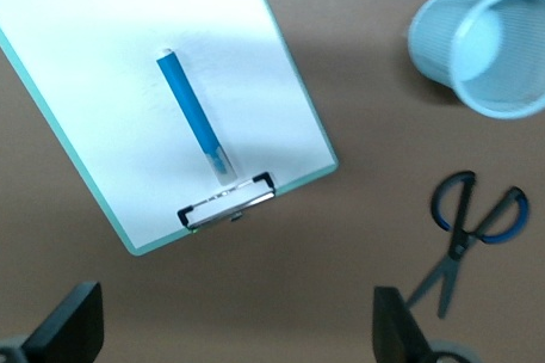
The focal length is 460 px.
Operator: After spinning the image a full circle, would the scissors lie right or left of centre?
Robot: right
Operator: If the hand sits mid-frame, which side of it, left or right, has more room to spare because of the scissors?
Robot: left
